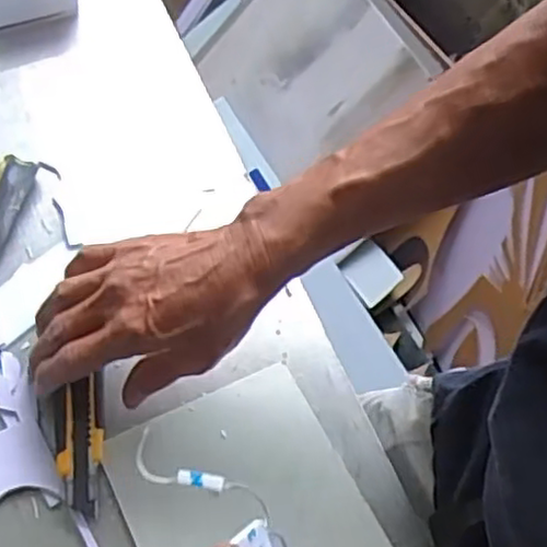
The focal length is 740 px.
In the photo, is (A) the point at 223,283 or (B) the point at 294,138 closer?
(A) the point at 223,283

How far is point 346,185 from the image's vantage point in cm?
40.2

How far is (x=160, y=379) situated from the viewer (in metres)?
0.45

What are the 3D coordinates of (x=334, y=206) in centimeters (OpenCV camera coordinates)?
(3.3, -3.7, 40.7)

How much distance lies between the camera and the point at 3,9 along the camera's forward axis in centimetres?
61.6

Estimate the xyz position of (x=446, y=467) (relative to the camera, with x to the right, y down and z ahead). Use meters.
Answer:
(0.104, 0.118, 0.465)

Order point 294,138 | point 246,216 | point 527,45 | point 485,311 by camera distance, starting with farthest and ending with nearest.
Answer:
point 294,138 > point 485,311 > point 246,216 > point 527,45

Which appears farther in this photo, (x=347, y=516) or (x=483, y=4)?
(x=483, y=4)

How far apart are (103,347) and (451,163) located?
21.6 centimetres

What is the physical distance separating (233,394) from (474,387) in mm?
151

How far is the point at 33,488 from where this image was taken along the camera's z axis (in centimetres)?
44.4

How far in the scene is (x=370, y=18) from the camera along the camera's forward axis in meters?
1.38

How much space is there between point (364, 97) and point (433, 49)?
0.14 meters

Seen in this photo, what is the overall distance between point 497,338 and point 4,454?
39.25 inches

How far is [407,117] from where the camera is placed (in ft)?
1.35

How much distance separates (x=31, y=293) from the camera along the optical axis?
50.8cm

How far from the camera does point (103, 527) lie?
439mm

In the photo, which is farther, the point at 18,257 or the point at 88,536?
the point at 18,257

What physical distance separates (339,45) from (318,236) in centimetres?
107.7

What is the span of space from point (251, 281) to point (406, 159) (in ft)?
0.35

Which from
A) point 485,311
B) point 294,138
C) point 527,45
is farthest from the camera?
point 294,138

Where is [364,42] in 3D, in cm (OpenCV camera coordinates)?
(16.7, -42.8, 138.2)

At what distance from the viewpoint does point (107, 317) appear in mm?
420
